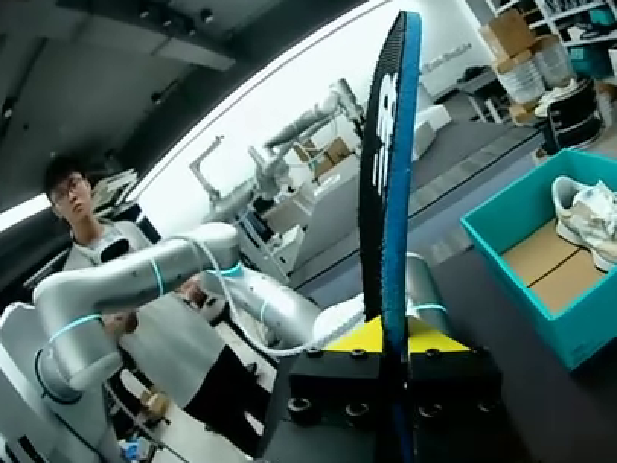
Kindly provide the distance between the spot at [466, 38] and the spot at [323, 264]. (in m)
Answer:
4.17 m
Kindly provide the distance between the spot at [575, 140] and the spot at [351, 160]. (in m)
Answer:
3.42 m
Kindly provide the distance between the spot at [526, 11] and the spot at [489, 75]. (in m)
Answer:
1.35 m
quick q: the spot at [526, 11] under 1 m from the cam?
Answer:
No
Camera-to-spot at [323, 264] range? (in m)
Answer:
1.39 m
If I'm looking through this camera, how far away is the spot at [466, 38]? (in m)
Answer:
3.55 m
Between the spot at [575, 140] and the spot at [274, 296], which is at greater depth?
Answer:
The spot at [575, 140]
